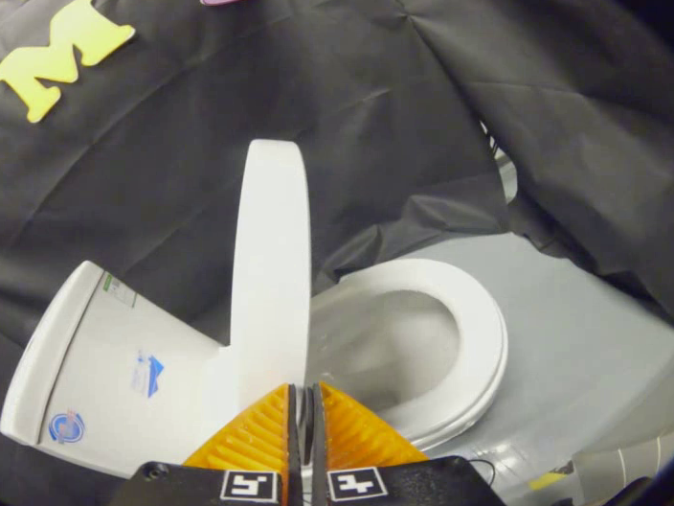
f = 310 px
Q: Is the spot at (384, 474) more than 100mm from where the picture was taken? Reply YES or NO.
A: NO
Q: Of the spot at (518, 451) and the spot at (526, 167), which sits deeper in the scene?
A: spot at (526, 167)
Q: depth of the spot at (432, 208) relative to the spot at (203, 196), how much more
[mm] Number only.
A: 210
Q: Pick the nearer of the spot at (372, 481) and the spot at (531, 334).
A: spot at (372, 481)
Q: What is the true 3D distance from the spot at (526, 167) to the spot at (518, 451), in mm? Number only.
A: 764
